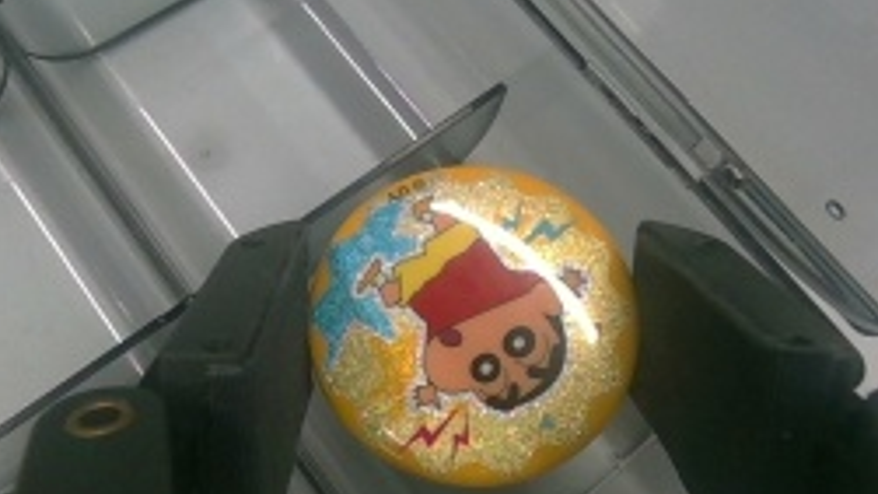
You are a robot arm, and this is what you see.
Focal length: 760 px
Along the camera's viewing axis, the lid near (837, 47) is 16 cm out.
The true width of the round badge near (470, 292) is 4 cm.
